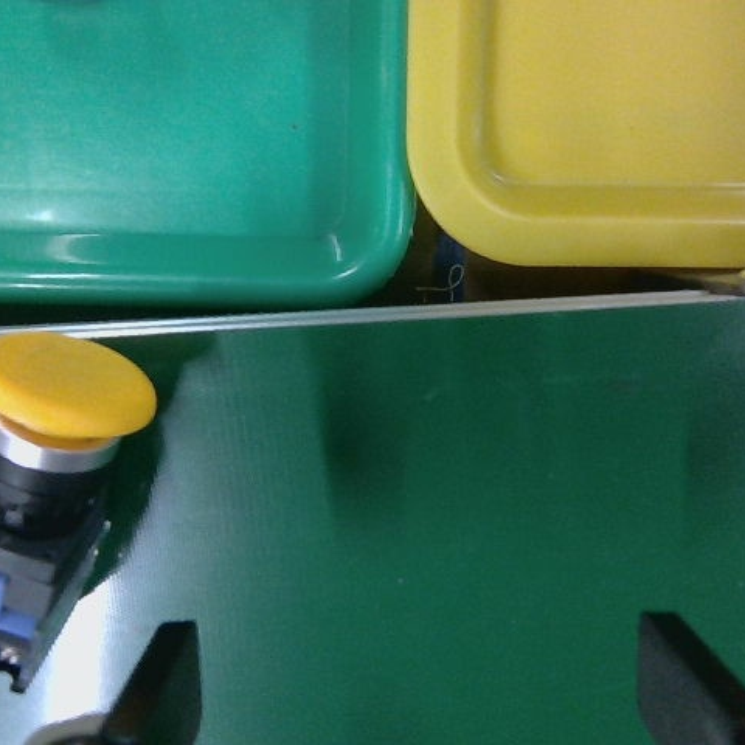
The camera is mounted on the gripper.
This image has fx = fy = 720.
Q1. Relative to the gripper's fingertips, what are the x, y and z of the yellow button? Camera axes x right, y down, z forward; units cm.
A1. (-7.5, -5.5, -0.6)

